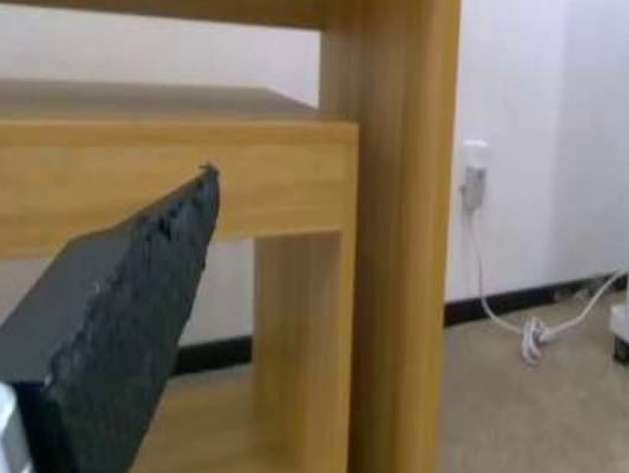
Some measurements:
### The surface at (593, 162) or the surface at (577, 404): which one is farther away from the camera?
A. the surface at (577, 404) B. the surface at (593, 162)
B

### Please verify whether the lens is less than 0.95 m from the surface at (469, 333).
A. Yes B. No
B

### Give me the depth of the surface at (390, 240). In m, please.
0.7 m

